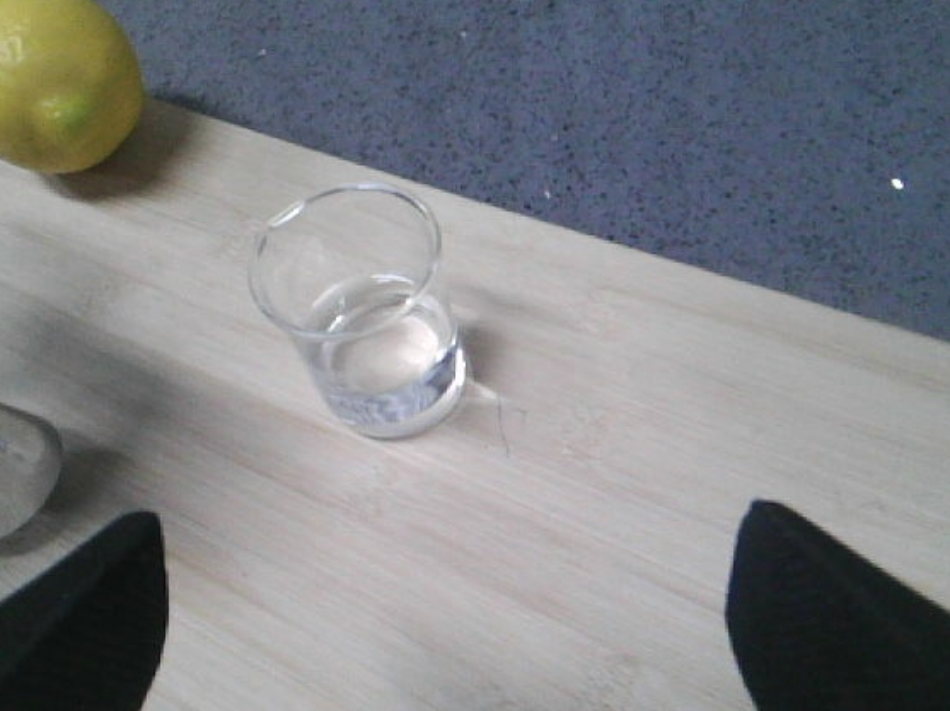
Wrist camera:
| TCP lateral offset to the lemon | Left: 13.4 cm. |
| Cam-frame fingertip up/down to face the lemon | Up. |
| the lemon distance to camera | 27.3 cm. |
